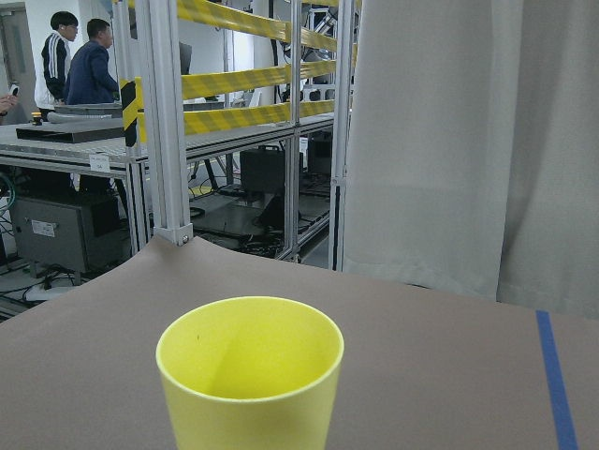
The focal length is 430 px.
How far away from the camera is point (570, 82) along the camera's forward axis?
0.773 m

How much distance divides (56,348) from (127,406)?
105 mm

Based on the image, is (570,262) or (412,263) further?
(412,263)

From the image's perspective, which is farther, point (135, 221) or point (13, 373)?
point (135, 221)

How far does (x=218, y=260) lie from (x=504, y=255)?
25.47 inches

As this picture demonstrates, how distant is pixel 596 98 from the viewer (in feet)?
2.497

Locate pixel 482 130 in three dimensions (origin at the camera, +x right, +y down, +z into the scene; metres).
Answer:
(0.353, -0.185, 0.838)

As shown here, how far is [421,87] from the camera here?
890mm

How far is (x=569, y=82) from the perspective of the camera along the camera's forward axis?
2.538ft

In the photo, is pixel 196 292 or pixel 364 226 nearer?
pixel 196 292

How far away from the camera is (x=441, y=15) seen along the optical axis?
83.7 cm

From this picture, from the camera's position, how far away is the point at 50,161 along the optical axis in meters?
1.399

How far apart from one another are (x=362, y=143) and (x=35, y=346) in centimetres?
75.0

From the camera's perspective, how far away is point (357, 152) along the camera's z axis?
3.148ft

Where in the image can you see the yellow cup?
[251, 371]

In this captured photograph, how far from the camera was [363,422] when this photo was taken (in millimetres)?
277

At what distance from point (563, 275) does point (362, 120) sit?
20.17 inches

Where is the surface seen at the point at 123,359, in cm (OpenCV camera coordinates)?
(-13.8, 10.4, 34.0)
